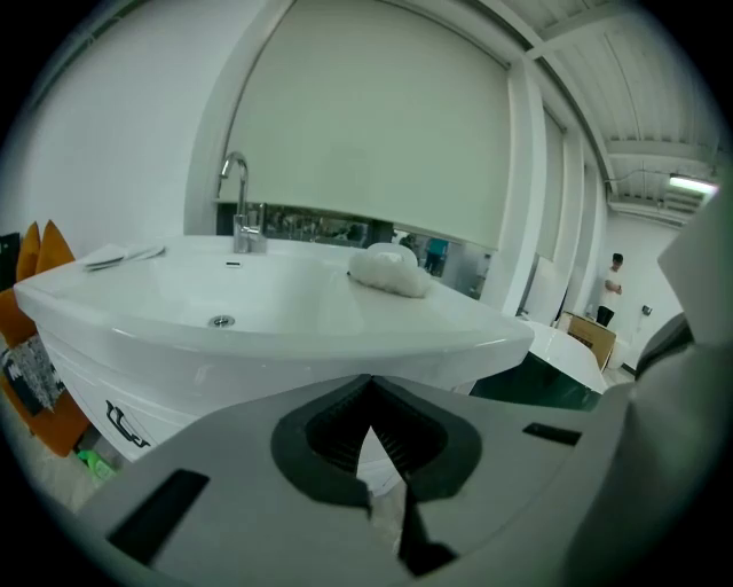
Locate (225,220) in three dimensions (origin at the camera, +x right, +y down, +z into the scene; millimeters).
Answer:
(-657, -325, 625)

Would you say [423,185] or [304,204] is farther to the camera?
[423,185]

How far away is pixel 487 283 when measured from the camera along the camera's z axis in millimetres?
1051

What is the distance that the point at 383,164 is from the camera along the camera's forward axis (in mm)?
646

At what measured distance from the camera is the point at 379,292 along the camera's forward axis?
1.069 ft

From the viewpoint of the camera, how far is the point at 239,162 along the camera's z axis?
0.30 meters

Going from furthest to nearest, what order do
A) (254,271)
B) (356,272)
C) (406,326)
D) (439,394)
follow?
(254,271)
(356,272)
(406,326)
(439,394)

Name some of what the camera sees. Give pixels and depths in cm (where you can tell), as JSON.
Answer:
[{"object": "chrome tap", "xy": [241, 214], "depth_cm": 38.9}, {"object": "white cloth", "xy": [389, 269], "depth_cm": 32.0}, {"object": "white sink", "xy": [265, 304]}]

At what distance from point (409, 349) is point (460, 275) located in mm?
1439

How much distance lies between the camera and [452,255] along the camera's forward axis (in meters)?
1.38

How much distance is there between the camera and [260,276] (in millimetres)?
402

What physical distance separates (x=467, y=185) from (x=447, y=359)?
1010 mm

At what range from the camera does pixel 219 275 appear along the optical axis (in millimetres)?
374

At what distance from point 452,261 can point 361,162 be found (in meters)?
1.11

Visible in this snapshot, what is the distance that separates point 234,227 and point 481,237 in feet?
3.85

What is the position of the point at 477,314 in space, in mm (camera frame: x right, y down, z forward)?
(164, 35, 236)

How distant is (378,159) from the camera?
0.64 m

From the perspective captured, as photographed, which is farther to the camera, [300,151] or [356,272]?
[300,151]
